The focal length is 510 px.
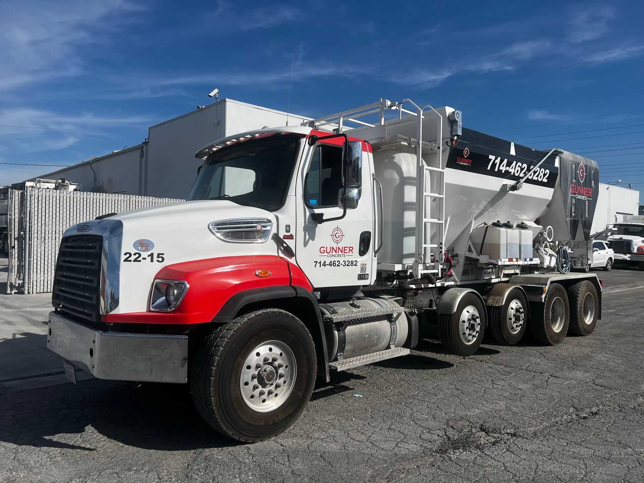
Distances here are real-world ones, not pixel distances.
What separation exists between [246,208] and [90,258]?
144 cm

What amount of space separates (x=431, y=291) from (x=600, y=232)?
5.50 meters

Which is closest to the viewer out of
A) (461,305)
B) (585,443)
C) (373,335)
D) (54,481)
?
(54,481)

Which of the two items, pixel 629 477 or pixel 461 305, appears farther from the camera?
pixel 461 305

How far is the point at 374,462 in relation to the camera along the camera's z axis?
12.9 feet

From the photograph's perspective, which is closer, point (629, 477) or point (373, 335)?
point (629, 477)

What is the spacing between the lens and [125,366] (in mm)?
3936

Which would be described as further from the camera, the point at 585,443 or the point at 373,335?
the point at 373,335

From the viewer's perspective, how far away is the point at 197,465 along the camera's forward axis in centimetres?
387

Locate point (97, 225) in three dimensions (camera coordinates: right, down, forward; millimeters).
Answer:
(-1991, -142, 4473)

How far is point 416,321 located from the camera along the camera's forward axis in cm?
645

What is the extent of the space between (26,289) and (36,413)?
8.99 meters

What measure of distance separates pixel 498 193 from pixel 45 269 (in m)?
11.2

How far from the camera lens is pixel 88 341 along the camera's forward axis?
13.3ft

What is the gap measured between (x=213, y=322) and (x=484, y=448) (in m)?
2.51

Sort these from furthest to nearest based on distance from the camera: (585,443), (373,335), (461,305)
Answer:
1. (461,305)
2. (373,335)
3. (585,443)

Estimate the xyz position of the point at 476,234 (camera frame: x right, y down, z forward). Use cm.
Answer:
(240, -11, 783)

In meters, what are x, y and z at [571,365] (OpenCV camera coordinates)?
(3.51, 1.75, 7.10)

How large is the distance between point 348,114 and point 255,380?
13.7 feet

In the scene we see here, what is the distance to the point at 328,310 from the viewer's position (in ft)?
17.2

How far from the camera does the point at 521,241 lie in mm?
8289

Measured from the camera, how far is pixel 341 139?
5.54 m

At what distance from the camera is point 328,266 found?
536 centimetres
